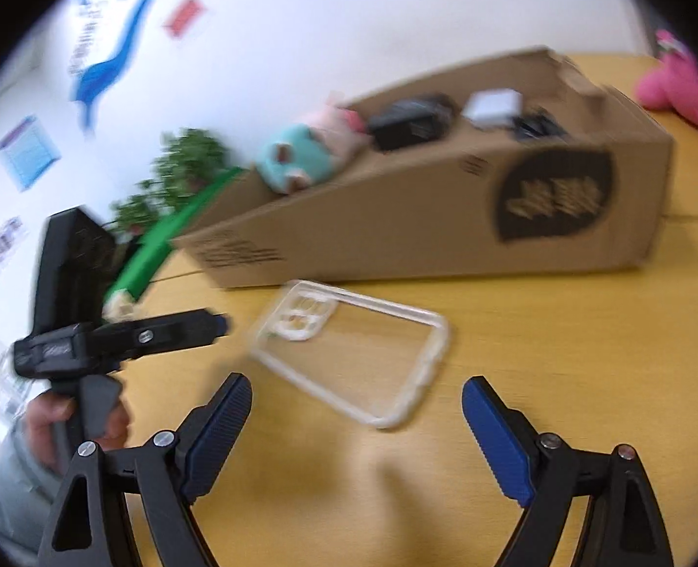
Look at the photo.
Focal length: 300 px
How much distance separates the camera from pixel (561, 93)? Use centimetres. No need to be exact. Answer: 27
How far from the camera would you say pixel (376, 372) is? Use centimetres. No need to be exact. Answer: 17
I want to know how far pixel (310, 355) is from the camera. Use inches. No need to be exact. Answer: 8
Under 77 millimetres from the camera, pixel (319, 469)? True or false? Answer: False
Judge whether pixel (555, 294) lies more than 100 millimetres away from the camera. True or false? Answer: True
